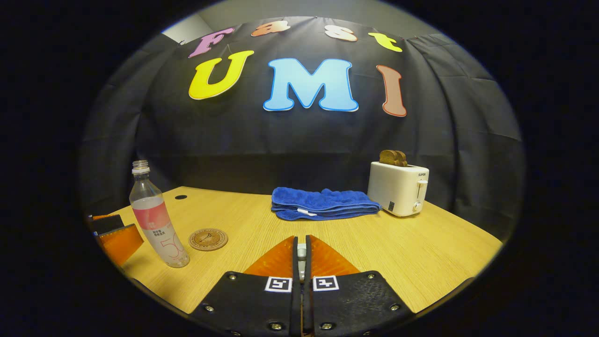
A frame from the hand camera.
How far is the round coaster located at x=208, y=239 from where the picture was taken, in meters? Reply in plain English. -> The round coaster located at x=208, y=239 lies at roughly 0.242 metres from the camera.
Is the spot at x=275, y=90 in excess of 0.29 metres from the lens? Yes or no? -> yes
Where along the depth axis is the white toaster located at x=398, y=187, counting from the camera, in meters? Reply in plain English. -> Judging by eye, the white toaster located at x=398, y=187 is 0.366 metres from the camera.
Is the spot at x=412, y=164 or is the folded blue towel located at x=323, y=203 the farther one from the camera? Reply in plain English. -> Of the spot at x=412, y=164 and the folded blue towel located at x=323, y=203, the one with the larger depth is the spot at x=412, y=164.
